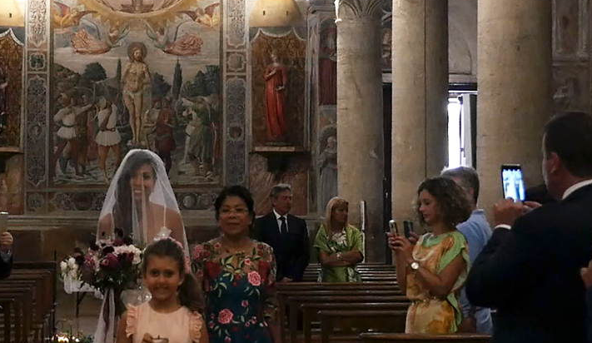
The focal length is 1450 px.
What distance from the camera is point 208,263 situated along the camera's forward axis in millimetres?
6814

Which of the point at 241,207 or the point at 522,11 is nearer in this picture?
the point at 241,207

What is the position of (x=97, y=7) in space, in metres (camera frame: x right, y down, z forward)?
(-3.36, -2.79, 24.42)

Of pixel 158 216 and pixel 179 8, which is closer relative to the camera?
pixel 158 216

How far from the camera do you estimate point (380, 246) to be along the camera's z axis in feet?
65.9

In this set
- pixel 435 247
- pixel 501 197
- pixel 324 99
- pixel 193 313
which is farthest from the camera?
pixel 324 99

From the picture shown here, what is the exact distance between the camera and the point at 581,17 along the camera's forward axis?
23165mm

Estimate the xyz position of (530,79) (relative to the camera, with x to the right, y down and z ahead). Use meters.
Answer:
(1.89, -0.74, 11.84)

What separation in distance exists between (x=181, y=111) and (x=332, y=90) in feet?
8.51

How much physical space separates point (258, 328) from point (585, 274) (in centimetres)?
326

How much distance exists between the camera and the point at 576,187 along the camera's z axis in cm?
462

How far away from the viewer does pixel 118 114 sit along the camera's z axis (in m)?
24.3

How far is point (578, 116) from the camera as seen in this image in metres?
4.64

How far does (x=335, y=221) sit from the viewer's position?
12094 mm

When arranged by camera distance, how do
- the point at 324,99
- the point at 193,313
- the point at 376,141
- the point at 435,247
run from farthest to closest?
the point at 324,99 → the point at 376,141 → the point at 435,247 → the point at 193,313

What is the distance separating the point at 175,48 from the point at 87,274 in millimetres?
18225

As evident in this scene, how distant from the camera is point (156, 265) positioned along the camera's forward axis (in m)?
5.67

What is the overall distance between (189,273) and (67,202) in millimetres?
18622

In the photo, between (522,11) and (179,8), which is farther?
(179,8)

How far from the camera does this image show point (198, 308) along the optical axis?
5821 mm

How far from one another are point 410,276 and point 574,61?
16289 mm

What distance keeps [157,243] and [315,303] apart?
421 cm

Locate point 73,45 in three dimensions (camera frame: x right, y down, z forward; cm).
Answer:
(-377, -214, 2438)
